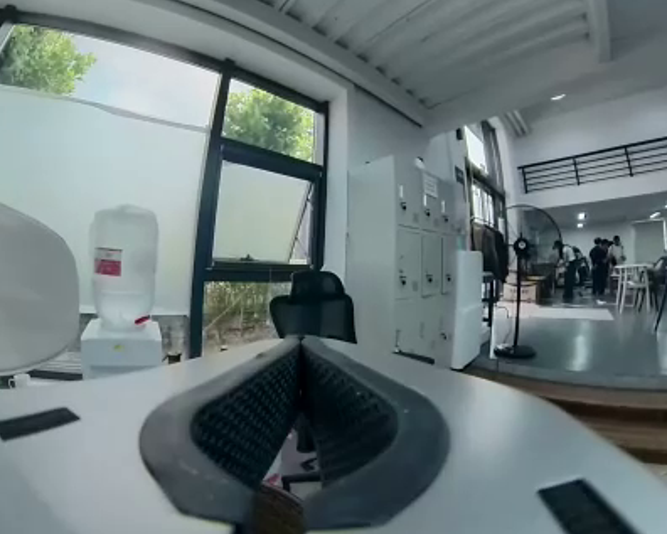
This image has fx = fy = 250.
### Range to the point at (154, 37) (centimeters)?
99.4 centimeters.

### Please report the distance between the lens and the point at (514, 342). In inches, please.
92.2 inches.

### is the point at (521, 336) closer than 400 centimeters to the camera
Yep.

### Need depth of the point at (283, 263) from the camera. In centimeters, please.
184.1 centimeters.

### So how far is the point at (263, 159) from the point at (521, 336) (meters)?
3.478 meters.

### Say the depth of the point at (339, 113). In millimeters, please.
1860 millimeters.

